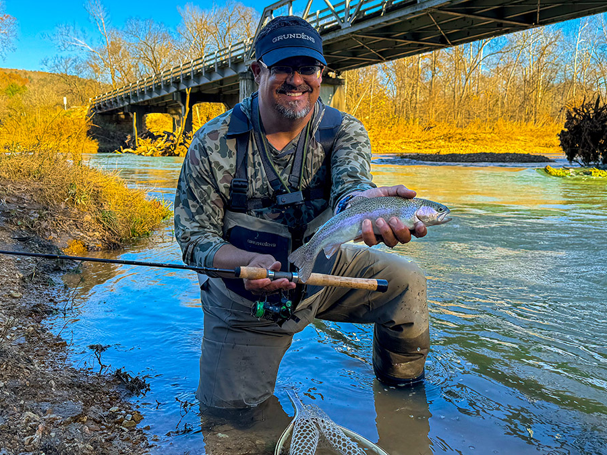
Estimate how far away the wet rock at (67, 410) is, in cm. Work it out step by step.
Edges: (52, 412), (83, 405)
Physical size ≈ 17.2 cm
Size in pixels = sqrt((83 - 52)^2 + (412 - 405)^2) = 32 px
Focal length ≈ 560 px
Depth = focal length * physical size / size in pixels = 560 * 17.2 / 32 = 301.0 cm
